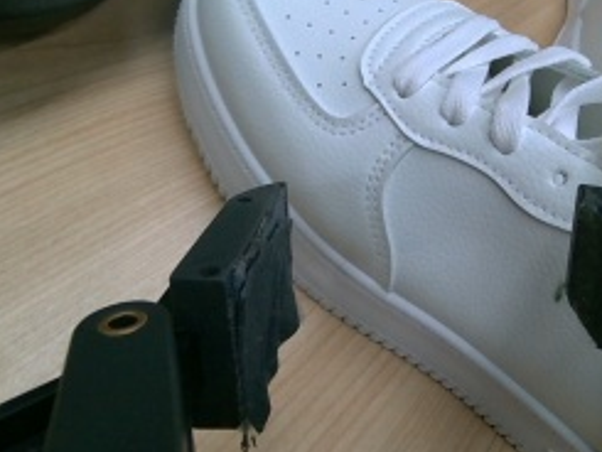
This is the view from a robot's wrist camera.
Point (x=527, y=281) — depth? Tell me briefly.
Close to 13.6 cm.
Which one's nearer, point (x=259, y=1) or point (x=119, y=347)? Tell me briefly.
It looks like point (x=119, y=347) is nearer.
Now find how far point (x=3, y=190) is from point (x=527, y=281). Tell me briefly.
~15.8 cm
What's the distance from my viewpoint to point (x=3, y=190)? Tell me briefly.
It's roughly 17.6 cm from the lens.
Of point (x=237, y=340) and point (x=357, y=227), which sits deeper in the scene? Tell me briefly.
It's point (x=357, y=227).
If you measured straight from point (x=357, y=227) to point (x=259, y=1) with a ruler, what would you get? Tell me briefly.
I get 7.6 cm.
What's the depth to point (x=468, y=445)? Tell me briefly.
I'd say 17.7 cm.
